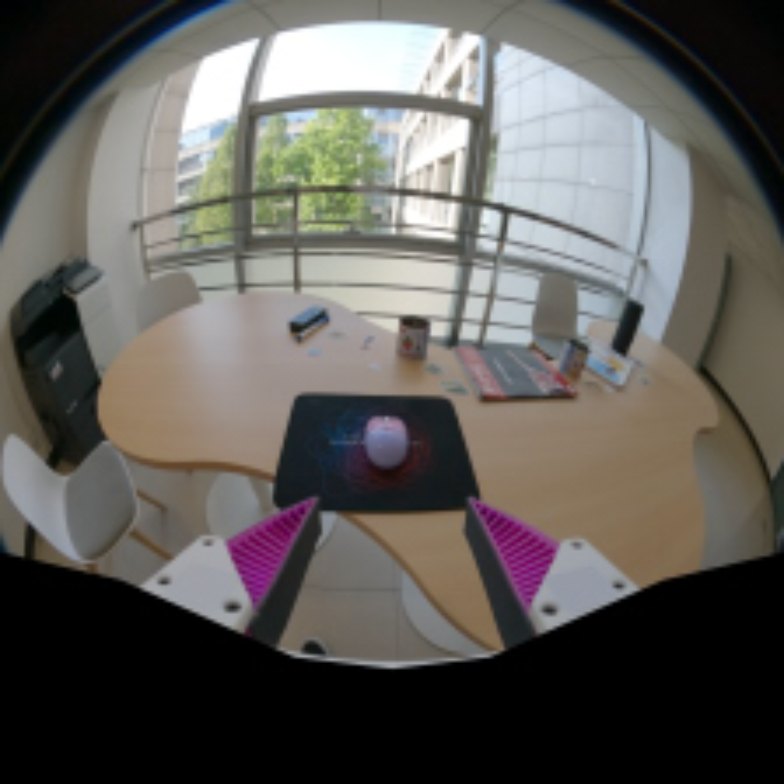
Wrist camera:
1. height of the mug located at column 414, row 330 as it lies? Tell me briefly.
Its top is 8.1 centimetres up.
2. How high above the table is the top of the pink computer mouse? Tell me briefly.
It reaches 5.2 centimetres.
